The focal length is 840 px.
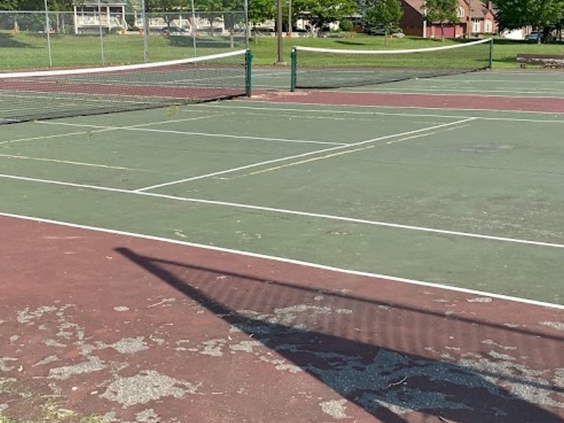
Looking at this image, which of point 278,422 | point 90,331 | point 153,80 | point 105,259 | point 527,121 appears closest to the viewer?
point 278,422

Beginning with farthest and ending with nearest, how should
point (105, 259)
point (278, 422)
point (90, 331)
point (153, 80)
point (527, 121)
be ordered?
point (153, 80) > point (527, 121) > point (105, 259) > point (90, 331) > point (278, 422)

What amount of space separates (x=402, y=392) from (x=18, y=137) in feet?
42.4

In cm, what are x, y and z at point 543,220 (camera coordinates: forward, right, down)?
(849, 266, 9)

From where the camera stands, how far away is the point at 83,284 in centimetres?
648

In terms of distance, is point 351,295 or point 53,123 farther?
point 53,123

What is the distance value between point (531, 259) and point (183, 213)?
3.78m

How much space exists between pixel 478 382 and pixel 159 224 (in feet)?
15.4

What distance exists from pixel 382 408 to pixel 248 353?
3.56ft

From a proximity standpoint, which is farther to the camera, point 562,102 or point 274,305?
point 562,102

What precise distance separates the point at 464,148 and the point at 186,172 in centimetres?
481

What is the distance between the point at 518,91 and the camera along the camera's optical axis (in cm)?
2583

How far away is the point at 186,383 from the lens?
4602 millimetres

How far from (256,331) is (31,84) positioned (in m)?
27.0

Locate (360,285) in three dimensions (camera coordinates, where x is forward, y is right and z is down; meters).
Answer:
(6.40, 0.60, 0.57)

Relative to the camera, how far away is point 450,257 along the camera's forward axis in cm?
717

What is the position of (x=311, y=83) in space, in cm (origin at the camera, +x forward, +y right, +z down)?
(2944, 106, -451)

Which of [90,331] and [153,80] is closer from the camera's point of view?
[90,331]

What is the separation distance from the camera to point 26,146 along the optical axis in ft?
47.7

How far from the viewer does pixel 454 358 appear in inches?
194

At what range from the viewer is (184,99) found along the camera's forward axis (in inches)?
930

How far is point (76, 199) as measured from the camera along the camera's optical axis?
989 cm

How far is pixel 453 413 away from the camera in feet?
13.7
